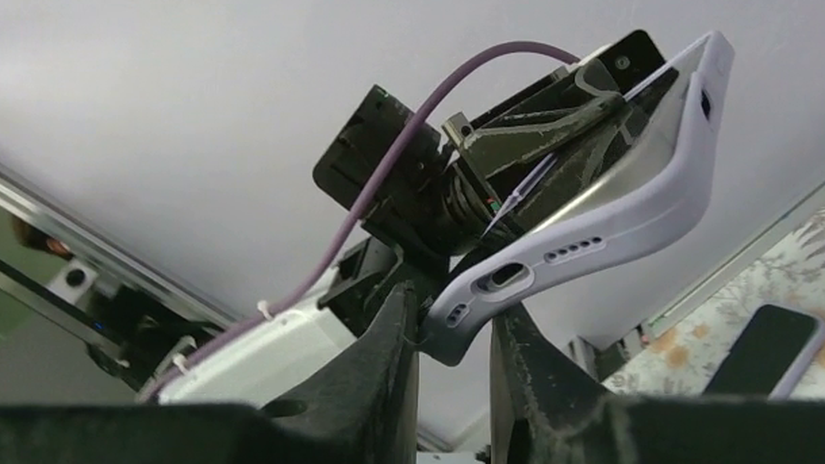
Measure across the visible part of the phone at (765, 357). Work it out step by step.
Real size ≈ 6.7 cm
Edge pixels: (737, 339), (798, 380)
Apparent size = sqrt((798 - 737)^2 + (380 - 339)^2) = 73 px
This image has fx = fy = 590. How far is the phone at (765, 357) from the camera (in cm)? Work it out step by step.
Distance = focal length * real size / apparent size = 590 * 6.7 / 73 = 54.2 cm
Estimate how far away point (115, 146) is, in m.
0.707
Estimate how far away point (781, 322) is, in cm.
53.0
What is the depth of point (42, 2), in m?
0.632
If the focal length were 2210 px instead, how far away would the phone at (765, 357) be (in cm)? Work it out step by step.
Distance = focal length * real size / apparent size = 2210 * 6.7 / 73 = 202.8 cm
